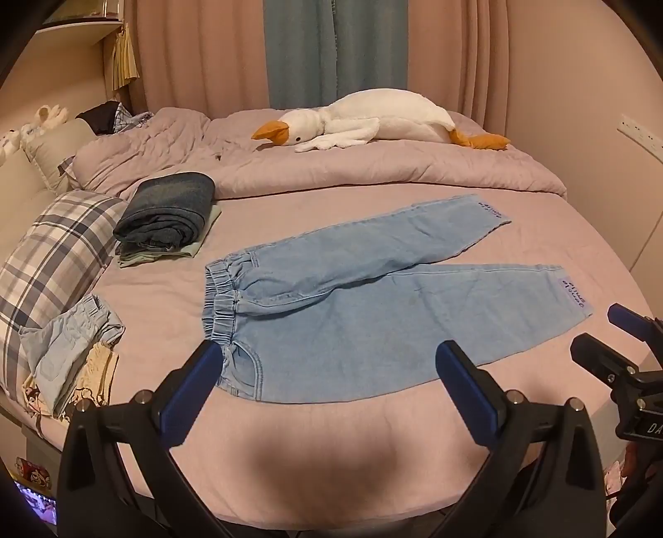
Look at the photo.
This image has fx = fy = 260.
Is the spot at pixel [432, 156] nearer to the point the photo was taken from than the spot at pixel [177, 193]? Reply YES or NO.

NO

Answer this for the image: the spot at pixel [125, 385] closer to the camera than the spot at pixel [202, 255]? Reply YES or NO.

YES

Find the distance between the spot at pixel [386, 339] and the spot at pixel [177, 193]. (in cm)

The real-world distance between the spot at pixel [386, 339] and the spot at pixel [177, 193] is approximately 45.2 centimetres.

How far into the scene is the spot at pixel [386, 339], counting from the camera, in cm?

In camera coordinates, the spot at pixel [386, 339] has a depth of 31.4 centimetres.

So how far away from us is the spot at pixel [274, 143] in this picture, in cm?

By my estimate, the spot at pixel [274, 143] is 71.2 centimetres from the camera.

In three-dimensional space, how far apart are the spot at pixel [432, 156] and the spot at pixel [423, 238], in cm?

As the crow flies, the spot at pixel [432, 156] to the spot at pixel [423, 238] is 31.2 centimetres.

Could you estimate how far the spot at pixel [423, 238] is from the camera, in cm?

Seen from the camera, the spot at pixel [423, 238] lies at a depth of 45.3 centimetres.

